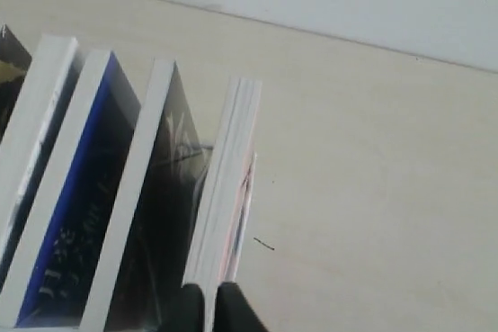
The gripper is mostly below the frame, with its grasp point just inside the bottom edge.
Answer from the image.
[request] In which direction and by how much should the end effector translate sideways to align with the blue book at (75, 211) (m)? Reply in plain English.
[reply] The left-right offset of the blue book at (75, 211) with respect to the end effector is 0.070m to the left.
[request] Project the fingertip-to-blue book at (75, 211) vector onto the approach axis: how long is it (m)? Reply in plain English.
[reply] Projected onto the approach axis, the distance from the fingertips to the blue book at (75, 211) comes to 0.114m.
